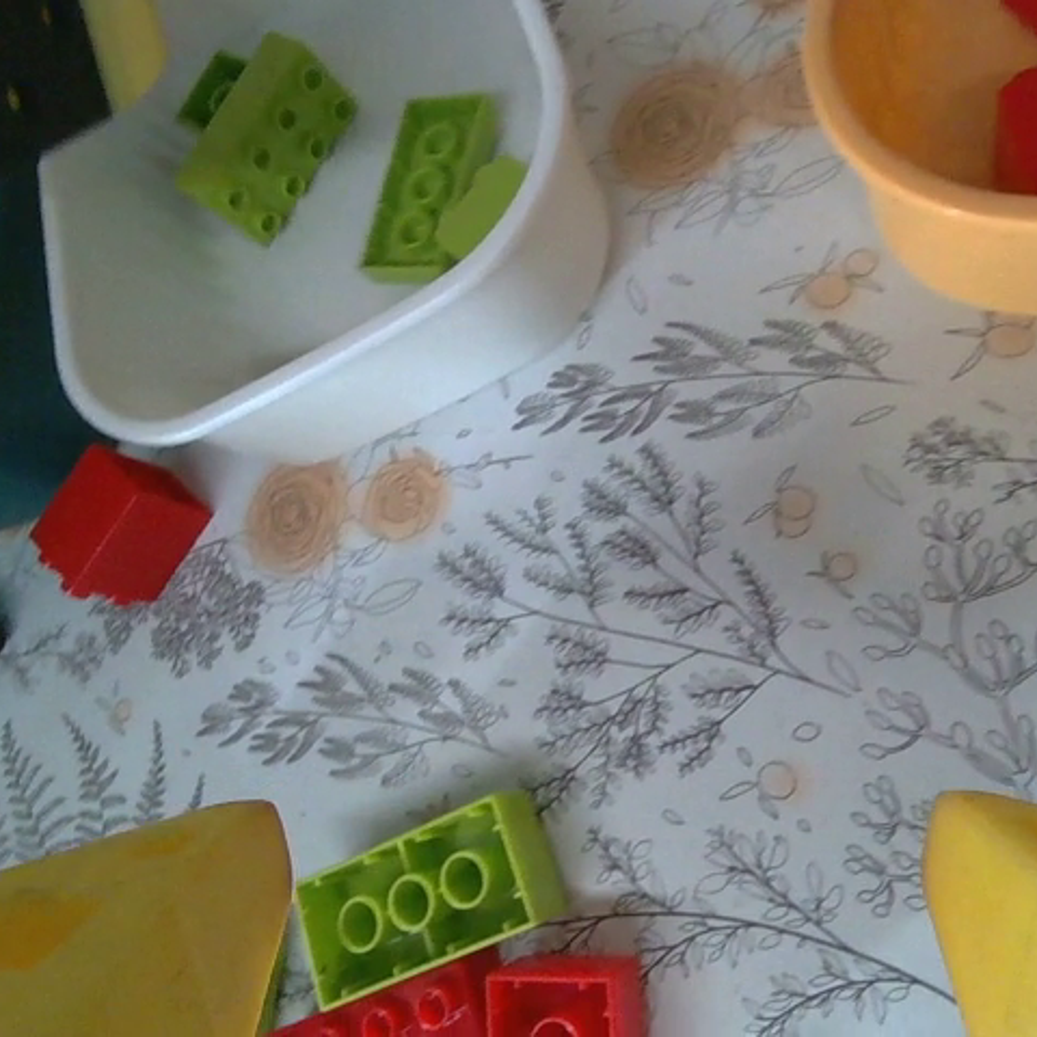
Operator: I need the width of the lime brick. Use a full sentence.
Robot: In reality, the lime brick is 32 mm wide.
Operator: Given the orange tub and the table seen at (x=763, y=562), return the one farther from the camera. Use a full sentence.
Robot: Out of the orange tub and the table, the one further from the camera is the table.
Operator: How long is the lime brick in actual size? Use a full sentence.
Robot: The estimate for the length of the lime brick is 67 mm.
